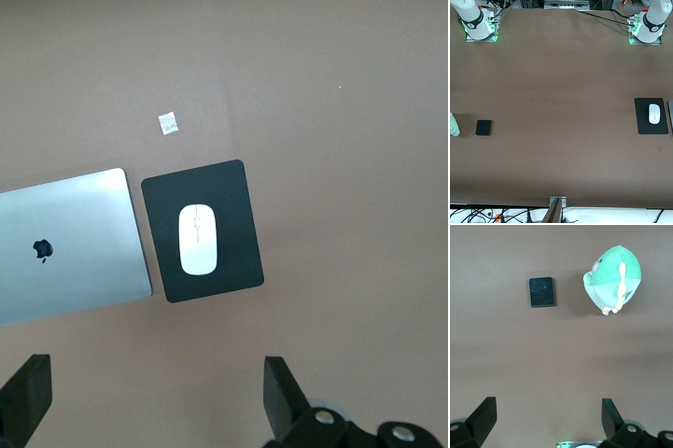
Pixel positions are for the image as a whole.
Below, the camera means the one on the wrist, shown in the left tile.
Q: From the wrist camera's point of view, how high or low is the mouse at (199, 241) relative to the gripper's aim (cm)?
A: 0.6 cm up
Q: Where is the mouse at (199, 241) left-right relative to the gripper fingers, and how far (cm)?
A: 3.8 cm right
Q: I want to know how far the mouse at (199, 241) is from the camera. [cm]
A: 56.9 cm
